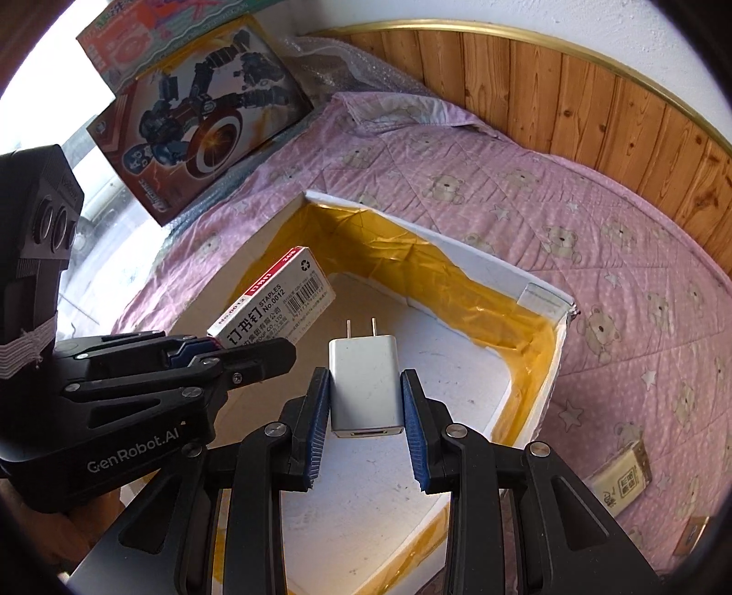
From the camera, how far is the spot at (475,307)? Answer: About 208 millimeters from the camera.
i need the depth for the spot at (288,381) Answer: It's about 270 millimeters away.
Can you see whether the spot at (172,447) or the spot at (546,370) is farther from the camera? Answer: the spot at (546,370)
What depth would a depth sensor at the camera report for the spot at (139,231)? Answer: The spot at (139,231) sits about 493 millimeters away.
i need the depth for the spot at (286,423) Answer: Close to 83 millimeters.
